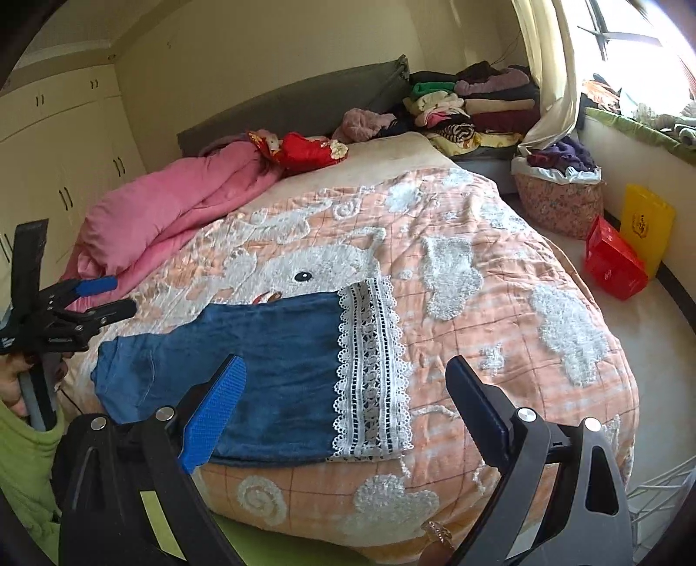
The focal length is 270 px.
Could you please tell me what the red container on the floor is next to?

The red container is next to a yellow container by the wall.

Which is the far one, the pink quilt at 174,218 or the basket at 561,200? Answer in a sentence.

The basket is deeper.

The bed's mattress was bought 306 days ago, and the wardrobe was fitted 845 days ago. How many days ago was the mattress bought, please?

306 days ago

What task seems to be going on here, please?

Someone seems to be using hand-held grippers to fold or lay out a piece of clothing.

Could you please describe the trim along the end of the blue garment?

It has a wide band of white lace with an openwork pattern and scalloped edges.

